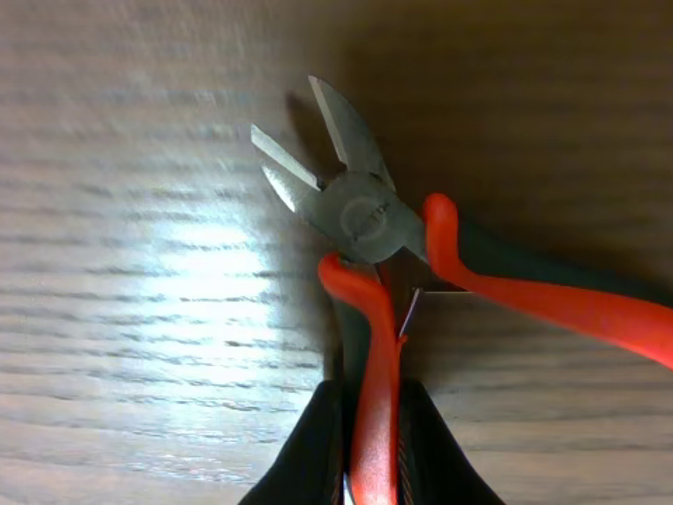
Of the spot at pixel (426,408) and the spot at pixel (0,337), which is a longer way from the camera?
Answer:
the spot at pixel (0,337)
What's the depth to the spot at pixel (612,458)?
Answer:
~10.1 cm
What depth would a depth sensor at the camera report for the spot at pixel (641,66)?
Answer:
~7.0 cm
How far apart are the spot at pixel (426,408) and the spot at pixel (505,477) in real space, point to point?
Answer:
~4.6 cm
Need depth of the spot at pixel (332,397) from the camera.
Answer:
~8.3 cm
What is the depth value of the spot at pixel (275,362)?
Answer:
~9.8 cm
